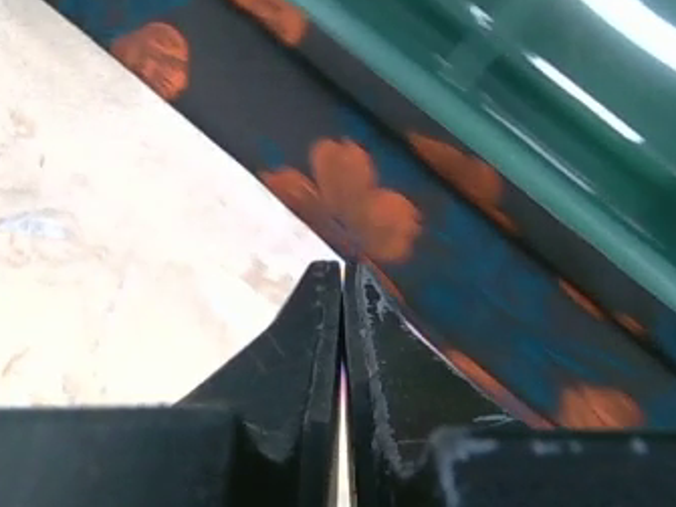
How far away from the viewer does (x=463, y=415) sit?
0.081 m

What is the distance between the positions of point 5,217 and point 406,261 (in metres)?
0.127

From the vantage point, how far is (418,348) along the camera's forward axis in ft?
0.336

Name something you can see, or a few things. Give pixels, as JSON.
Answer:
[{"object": "tie", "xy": [354, 198]}]

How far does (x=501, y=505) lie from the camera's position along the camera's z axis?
0.106ft

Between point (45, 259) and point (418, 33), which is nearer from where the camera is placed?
point (418, 33)

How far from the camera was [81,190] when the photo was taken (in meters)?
0.239

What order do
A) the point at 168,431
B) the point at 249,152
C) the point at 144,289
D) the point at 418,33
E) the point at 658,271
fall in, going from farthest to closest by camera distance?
the point at 144,289, the point at 249,152, the point at 418,33, the point at 658,271, the point at 168,431

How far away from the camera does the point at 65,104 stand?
9.16 inches

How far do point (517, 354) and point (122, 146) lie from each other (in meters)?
0.127

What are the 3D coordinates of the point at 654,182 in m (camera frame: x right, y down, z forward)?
(0.080, -0.018, 0.199)

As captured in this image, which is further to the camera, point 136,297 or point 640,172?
point 136,297

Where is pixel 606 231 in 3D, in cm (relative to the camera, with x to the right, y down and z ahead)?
(4.3, -0.4, 12.6)

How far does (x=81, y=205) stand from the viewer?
9.47 inches

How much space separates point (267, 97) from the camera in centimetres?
21.2

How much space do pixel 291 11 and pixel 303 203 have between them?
2.04 inches

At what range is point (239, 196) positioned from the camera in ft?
0.751

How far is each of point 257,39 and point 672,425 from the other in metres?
0.149
